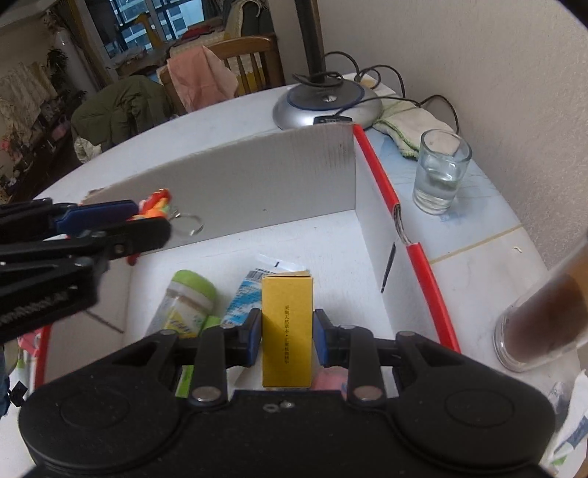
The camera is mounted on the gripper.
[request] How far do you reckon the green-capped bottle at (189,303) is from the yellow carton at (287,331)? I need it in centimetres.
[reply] 11.3 centimetres
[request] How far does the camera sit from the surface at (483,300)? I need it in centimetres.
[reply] 21.0 centimetres
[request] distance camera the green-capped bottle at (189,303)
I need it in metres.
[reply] 0.215 metres
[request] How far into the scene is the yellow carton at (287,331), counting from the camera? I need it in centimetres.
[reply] 13.6 centimetres
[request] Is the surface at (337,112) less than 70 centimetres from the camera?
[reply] yes
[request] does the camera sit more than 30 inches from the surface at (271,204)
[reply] no
